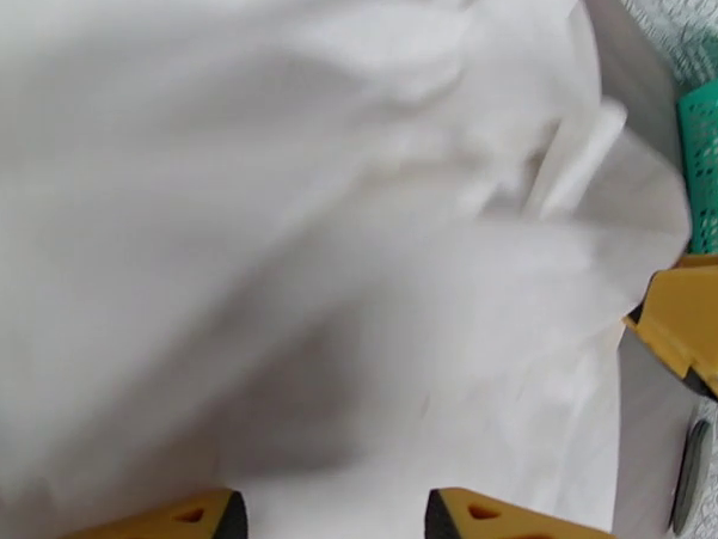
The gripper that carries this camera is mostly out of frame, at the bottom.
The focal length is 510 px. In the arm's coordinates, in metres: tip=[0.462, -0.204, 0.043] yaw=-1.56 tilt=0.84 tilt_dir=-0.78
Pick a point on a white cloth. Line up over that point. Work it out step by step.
White cloth: at (281, 213)
Spot straight below the gripper: (253, 485)
Offset right in the picture: about 0.008 m
Offset up in the picture: about 0.066 m
Picture right, in the arm's axes = (cos(yaw), sin(yaw)) = (cos(-1.56), sin(-1.56)) = (0.011, -1.000)
Picture up, in the arm's axes = (-sin(yaw), cos(yaw)) = (1.000, 0.011)
Move = offset right * picture right + offset up * picture up = 0.008 * (0.011, -1.000) + 0.066 * (1.000, 0.011) = (0.066, -0.007) m
New position = tip + move = (0.462, -0.204) + (0.066, -0.007) = (0.528, -0.211) m
Length of the move = sqrt(0.066^2 + (-0.007)^2) = 0.066 m
Already lined up (within 0.02 m)? 0.066 >= 0.02, so no
